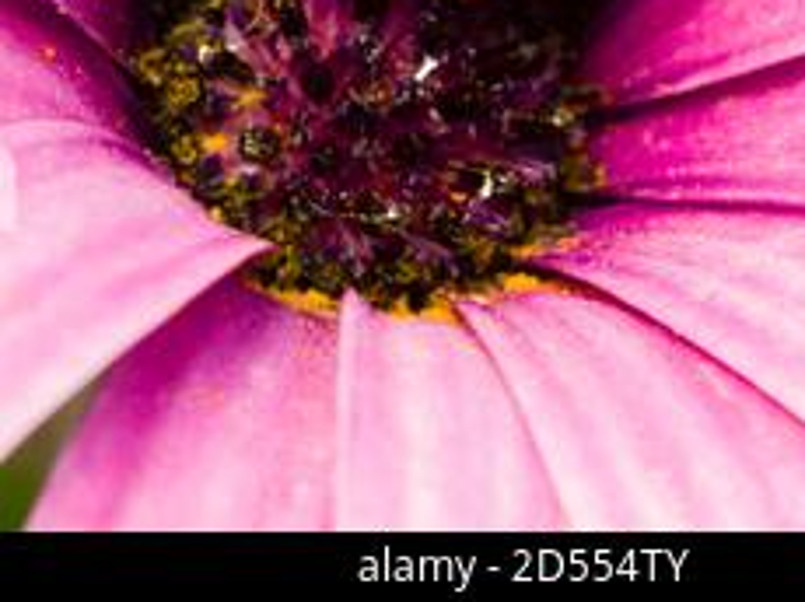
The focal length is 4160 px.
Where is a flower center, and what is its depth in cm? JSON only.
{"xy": [365, 117], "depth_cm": 12.7}
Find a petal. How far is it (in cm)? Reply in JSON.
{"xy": [663, 428], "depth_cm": 10.6}
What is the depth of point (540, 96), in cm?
12.7
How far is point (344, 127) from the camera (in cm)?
12.6
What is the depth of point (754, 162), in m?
0.119
